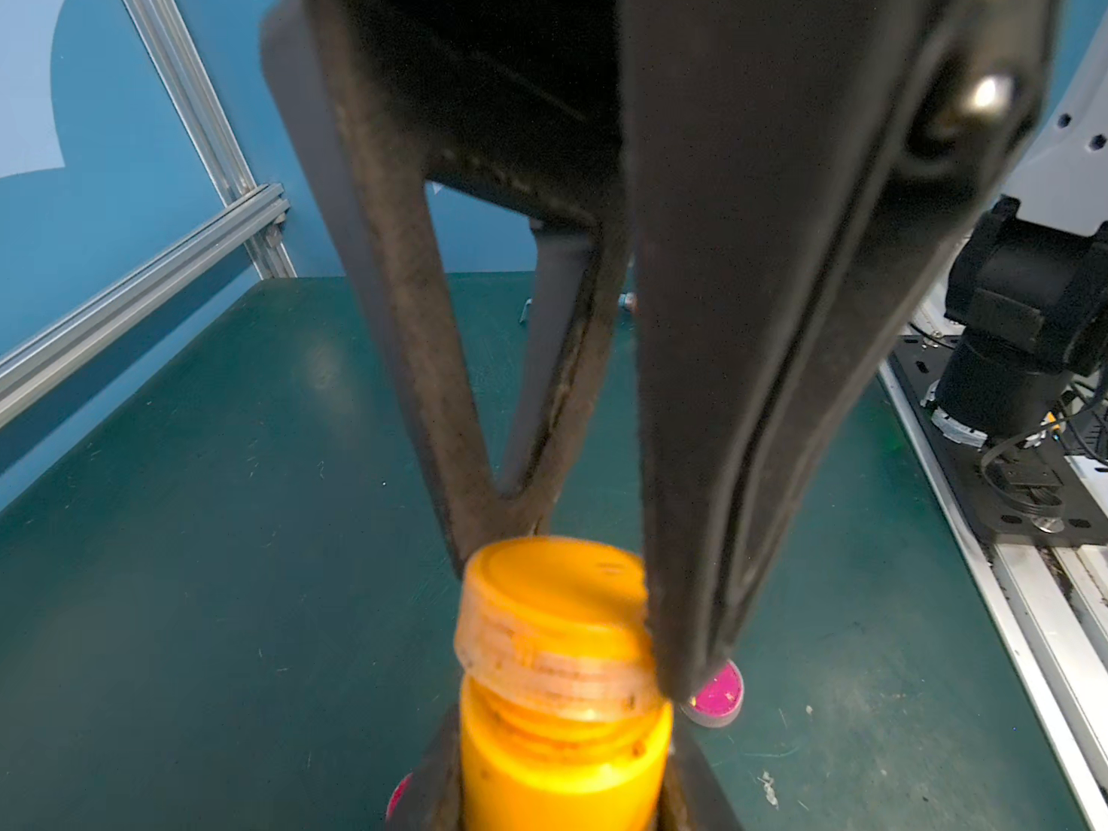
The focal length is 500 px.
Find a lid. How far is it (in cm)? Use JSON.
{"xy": [551, 638], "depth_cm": 6.4}
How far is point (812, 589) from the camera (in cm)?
29.4
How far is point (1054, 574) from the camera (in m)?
0.29
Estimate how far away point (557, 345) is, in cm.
9.3
